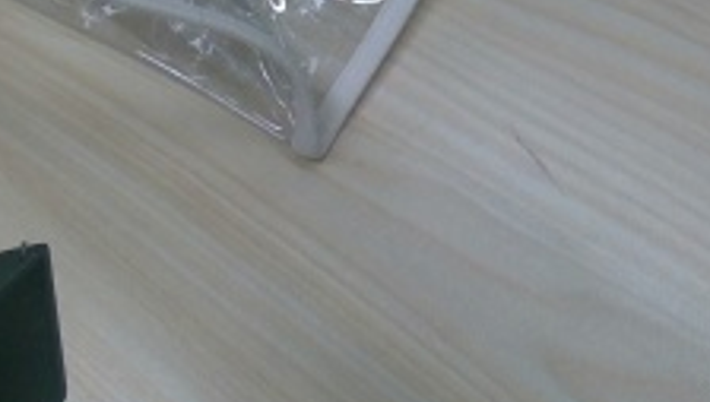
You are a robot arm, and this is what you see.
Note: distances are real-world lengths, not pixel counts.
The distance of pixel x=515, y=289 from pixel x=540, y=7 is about 4.2in.
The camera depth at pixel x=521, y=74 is 9.5in.
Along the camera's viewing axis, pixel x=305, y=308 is 8.3in out.
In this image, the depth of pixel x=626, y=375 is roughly 7.8in.
